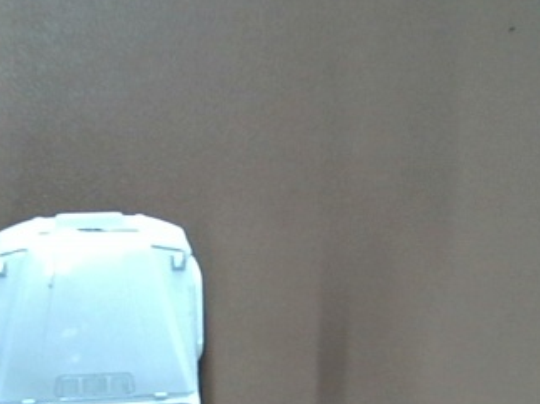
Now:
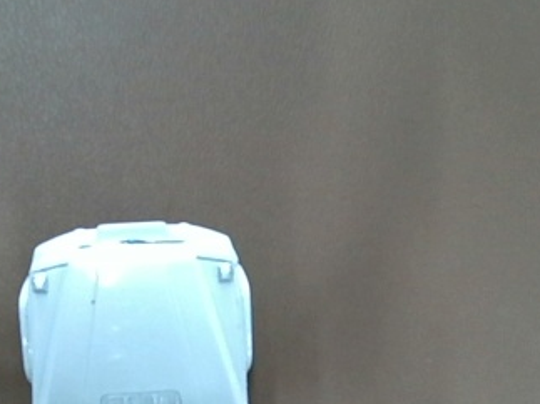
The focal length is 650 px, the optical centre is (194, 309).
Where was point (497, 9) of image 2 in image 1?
out of view
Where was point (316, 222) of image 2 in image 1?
out of view
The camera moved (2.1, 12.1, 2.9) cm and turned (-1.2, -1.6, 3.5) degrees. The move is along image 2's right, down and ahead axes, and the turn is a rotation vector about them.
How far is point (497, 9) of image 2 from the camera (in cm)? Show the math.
Same point in image 1: out of view, so can't triangulate
Estimated depth ~ 16.1 cm
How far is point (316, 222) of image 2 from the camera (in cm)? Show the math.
Same point in image 1: out of view, so can't triangulate
Estimated depth ~ 16.4 cm
